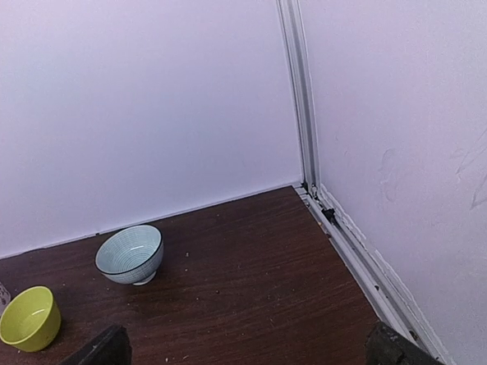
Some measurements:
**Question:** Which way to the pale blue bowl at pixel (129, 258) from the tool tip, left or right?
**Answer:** left

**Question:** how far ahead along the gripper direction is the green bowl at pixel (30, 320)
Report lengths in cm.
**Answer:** approx. 15.5 centimeters

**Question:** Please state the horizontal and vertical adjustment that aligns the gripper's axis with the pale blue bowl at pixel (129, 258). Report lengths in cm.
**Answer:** 18.6 centimeters to the left, then 17.6 centimeters down

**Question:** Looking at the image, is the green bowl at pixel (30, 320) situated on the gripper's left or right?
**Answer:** left

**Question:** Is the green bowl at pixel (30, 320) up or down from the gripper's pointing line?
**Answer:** down

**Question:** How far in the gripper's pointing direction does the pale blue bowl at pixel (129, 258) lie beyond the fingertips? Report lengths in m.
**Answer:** approx. 0.280 meters

